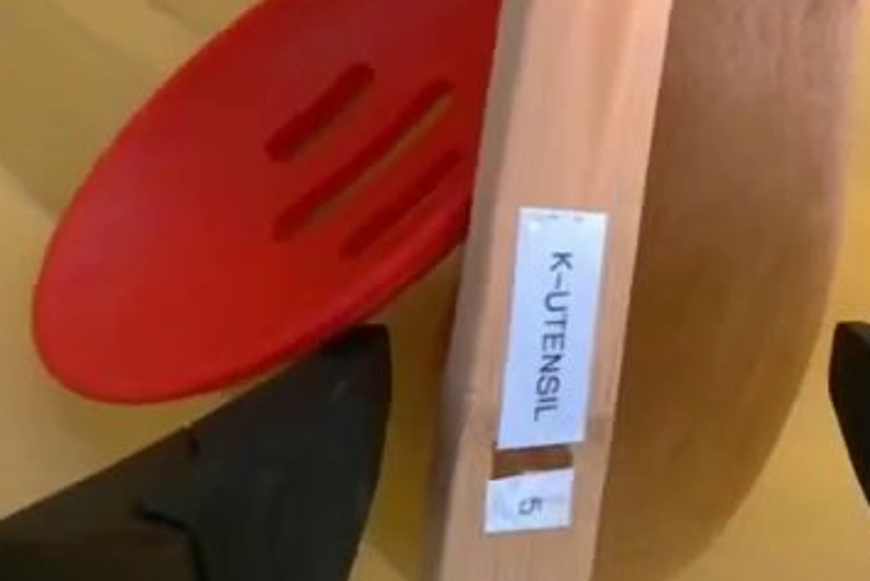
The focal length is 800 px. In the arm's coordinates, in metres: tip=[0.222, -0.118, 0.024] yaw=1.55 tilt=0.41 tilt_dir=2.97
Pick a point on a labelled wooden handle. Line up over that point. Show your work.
Labelled wooden handle: pixel (572, 143)
Where the gripper would land: (624, 350)
Gap right in the picture ≈ -0.009 m
Gap up in the picture ≈ 0.027 m
Picture right, in the arm's axes = (cos(yaw), sin(yaw)) = (cos(1.55), sin(1.55)) = (0.021, 1.000)
Picture up, in the arm's axes = (-sin(yaw), cos(yaw)) = (-1.000, 0.021)
Move = gap right × picture right + gap up × picture up = -0.009 × (0.021, 1.000) + 0.027 × (-1.000, 0.021) = (-0.027, -0.008) m
Goal = tip + move = (0.222, -0.118) + (-0.027, -0.008) = (0.195, -0.126) m
Distance to move = √((-0.027)² + (-0.008)²) = 0.028 m
Already lined up (within 0.02 m)? 0.028 ≥ 0.02, so no
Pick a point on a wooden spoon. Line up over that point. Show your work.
Wooden spoon: pixel (770, 143)
Where the gripper would land: (624, 350)
Gap right in the picture ≈ 0.023 m
Gap up in the picture ≈ 0.030 m
Picture right, in the arm's axes = (cos(yaw), sin(yaw)) = (cos(1.55), sin(1.55)) = (0.021, 1.000)
Picture up, in the arm's axes = (-sin(yaw), cos(yaw)) = (-1.000, 0.021)
Move = gap right × picture right + gap up × picture up = 0.023 × (0.021, 1.000) + 0.030 × (-1.000, 0.021) = (-0.030, 0.024) m
Goal = tip + move = (0.222, -0.118) + (-0.030, 0.024) = (0.192, -0.094) m
Distance to move = √((-0.030)² + 0.024²) = 0.038 m
Already lined up (within 0.02 m)? 0.038 ≥ 0.02, so no
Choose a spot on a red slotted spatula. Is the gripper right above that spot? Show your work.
Red slotted spatula: pixel (263, 192)
Where the gripper would land: (624, 350)
Gap right in the picture ≈ -0.052 m
Gap up in the picture ≈ 0.023 m
Picture right, in the arm's axes = (cos(yaw), sin(yaw)) = (cos(1.55), sin(1.55)) = (0.021, 1.000)
Picture up, in the arm's axes = (-sin(yaw), cos(yaw)) = (-1.000, 0.021)
Move = gap right × picture right + gap up × picture up = -0.052 × (0.021, 1.000) + 0.023 × (-1.000, 0.021) = (-0.024, -0.052) m
Goal = tip + move = (0.222, -0.118) + (-0.024, -0.052) = (0.198, -0.170) m
Distance to move = √((-0.024)² + (-0.052)²) = 0.057 m
Lined up (within 0.02 m)? 0.057 ≥ 0.02, so no
